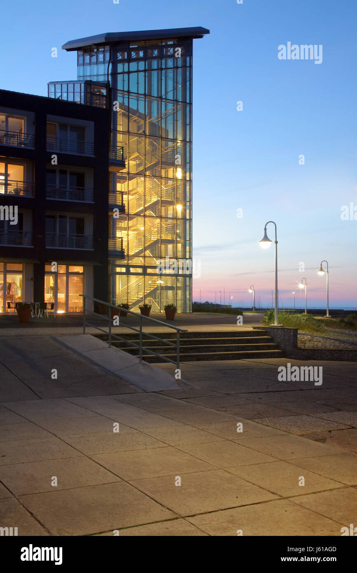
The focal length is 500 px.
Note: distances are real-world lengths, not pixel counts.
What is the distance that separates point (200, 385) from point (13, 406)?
11.9 feet

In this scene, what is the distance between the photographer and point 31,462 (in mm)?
4746

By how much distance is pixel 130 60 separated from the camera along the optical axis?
1602 inches

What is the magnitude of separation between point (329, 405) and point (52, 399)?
4477mm

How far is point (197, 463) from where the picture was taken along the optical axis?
4840 mm

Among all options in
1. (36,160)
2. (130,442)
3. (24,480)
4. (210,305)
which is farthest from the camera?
(210,305)

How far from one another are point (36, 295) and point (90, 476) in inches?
1145

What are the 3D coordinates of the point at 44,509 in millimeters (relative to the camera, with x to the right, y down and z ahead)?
(-987, 1644, 3670)

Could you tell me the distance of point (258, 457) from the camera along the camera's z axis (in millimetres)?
5094

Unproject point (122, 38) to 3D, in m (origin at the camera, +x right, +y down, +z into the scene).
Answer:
(-4.57, -20.15, 40.44)

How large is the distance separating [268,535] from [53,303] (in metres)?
25.6

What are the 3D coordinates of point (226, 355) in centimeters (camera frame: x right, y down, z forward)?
(132, 189, 1370)

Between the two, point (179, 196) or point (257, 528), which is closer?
point (257, 528)

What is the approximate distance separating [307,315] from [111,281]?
16.5 metres

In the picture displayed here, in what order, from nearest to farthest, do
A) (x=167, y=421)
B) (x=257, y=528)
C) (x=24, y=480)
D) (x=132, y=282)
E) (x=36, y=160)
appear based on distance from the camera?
1. (x=257, y=528)
2. (x=24, y=480)
3. (x=167, y=421)
4. (x=36, y=160)
5. (x=132, y=282)

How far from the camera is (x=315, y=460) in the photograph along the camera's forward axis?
507 cm

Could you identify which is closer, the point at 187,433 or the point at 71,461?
the point at 71,461

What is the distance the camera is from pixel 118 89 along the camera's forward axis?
131 ft

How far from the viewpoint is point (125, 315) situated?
101 ft

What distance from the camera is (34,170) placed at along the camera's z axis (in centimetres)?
3300

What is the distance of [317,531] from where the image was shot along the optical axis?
3.41 meters

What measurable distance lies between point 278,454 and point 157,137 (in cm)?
3842
